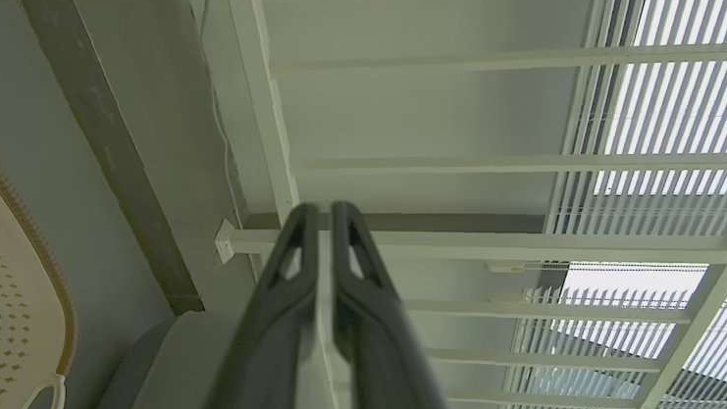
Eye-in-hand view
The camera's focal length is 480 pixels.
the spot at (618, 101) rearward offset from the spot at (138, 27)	13 cm
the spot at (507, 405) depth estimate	133 cm
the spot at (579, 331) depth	119 cm
